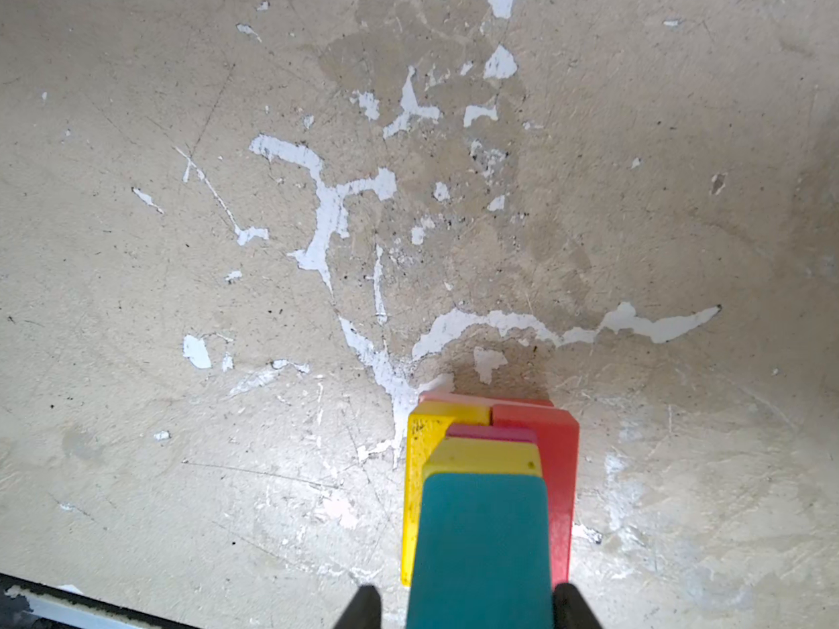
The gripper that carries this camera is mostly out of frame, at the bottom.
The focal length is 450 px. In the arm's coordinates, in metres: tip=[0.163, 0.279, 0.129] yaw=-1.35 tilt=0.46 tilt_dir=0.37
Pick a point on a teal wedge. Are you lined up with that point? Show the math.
Teal wedge: pixel (479, 596)
Spot straight below the gripper: (458, 615)
Gap right in the image ≈ 0.004 m
Gap up in the image ≈ 0.006 m
Image right, in the arm's axes = (cos(yaw), sin(yaw)) = (cos(-1.35), sin(-1.35)) = (0.219, -0.976)
Image up, in the arm's axes = (-sin(yaw), cos(yaw)) = (0.976, 0.219)
Move = gap right × image right + gap up × image up = 0.004 × (0.219, -0.976) + 0.006 × (0.976, 0.219) = (0.007, -0.003) m
New position = tip + move = (0.163, 0.279) + (0.007, -0.003) = (0.170, 0.276) m
Length of the move = √(0.007² + (-0.003)²) = 0.008 m
Lined up (within 0.02 m)? 0.008 < 0.02, so yes
